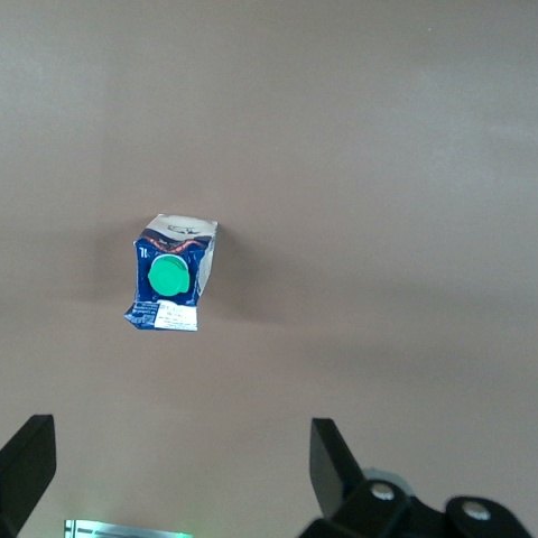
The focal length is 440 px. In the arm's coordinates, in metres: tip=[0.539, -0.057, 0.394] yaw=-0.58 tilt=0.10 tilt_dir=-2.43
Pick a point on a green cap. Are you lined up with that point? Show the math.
Green cap: at (169, 277)
Where the gripper would land: (212, 251)
Offset right in the picture ~ -0.030 m
Offset up in the picture ~ 0.013 m, ignoring height (the point only appears below the landing spot because of the viewpoint)
Picture right, in the arm's axes = (cos(yaw), sin(yaw)) = (cos(-0.58), sin(-0.58)) = (0.836, -0.548)
Picture up, in the arm's axes = (-sin(yaw), cos(yaw)) = (0.548, 0.836)
Move = offset right * picture right + offset up * picture up = -0.030 * (0.836, -0.548) + 0.013 * (0.548, 0.836) = (-0.018, 0.027) m
Goal = tip + move = (0.539, -0.057) + (-0.018, 0.027) = (0.521, -0.030) m
Distance to move = sqrt((-0.018)**2 + 0.027**2) = 0.032 m
Lined up (within 0.02 m)? 0.032 >= 0.02, so no
